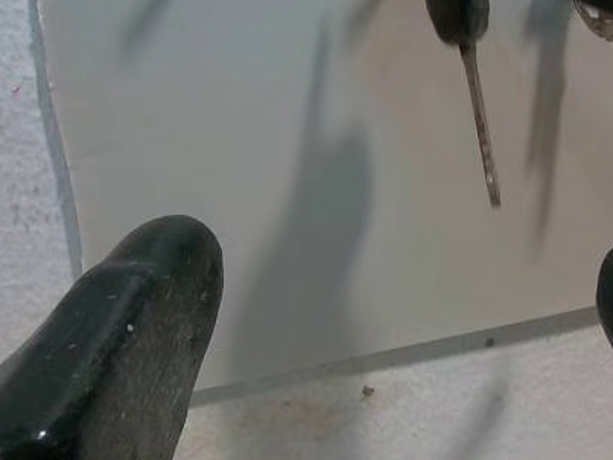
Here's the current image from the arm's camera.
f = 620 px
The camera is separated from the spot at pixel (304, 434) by 10.1 inches.
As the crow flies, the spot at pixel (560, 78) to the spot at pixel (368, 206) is 3.4 inches.
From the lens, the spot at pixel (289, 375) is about 9.6 inches away.
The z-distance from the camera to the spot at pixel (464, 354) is 10.3 inches.
